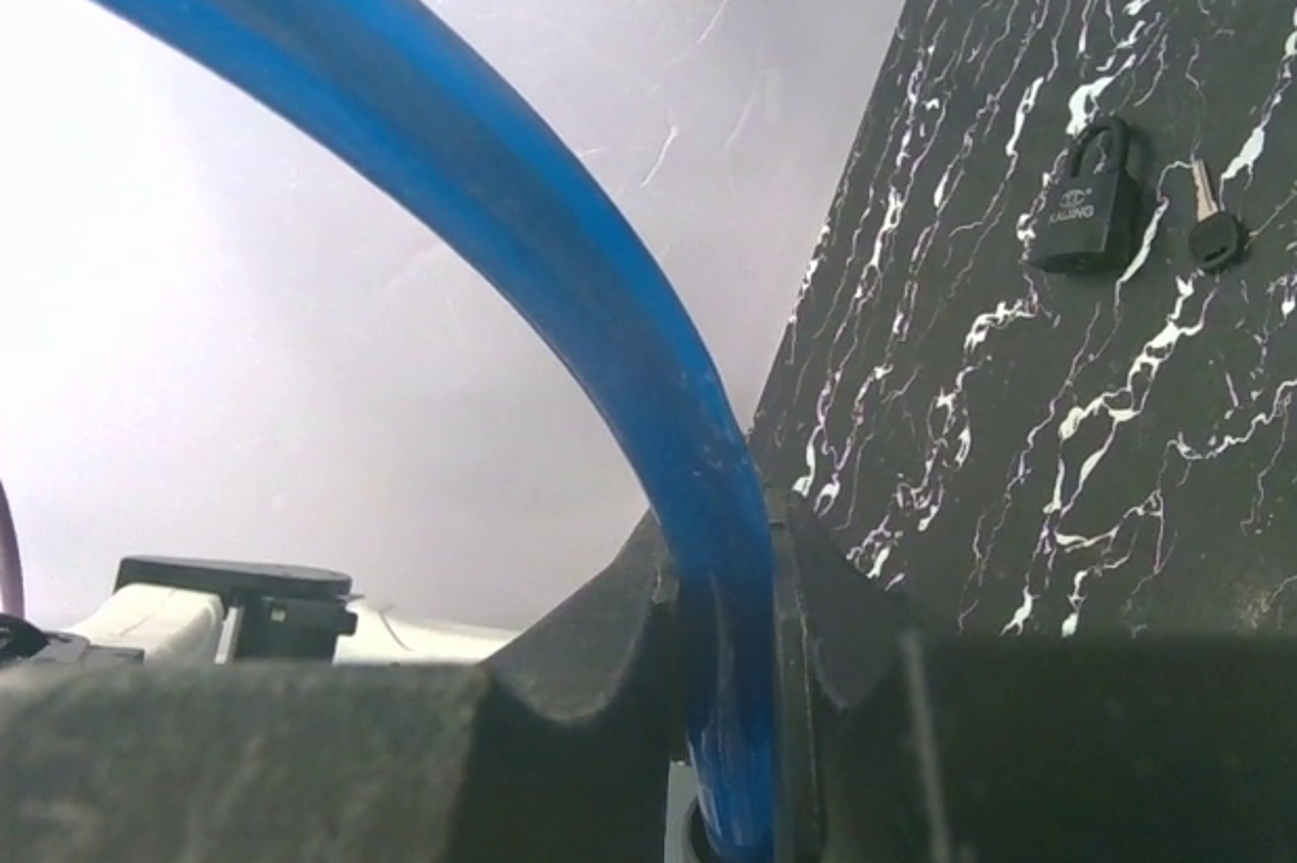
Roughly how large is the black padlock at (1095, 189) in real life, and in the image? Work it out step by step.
Actual size: about 9.0 cm
Edge pixels: (1077, 274), (1112, 118)
Apparent size = sqrt((1112 - 1077)^2 + (274 - 118)^2) = 160 px
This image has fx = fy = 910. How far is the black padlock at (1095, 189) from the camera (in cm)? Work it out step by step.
Depth = focal length * actual size / apparent size = 910 * 9.0 / 160 = 51.2 cm
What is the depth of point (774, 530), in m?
0.117
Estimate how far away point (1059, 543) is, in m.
0.500
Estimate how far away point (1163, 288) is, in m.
0.471
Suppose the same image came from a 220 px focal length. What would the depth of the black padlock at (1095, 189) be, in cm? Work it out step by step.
Depth = focal length * actual size / apparent size = 220 * 9.0 / 160 = 12.4 cm
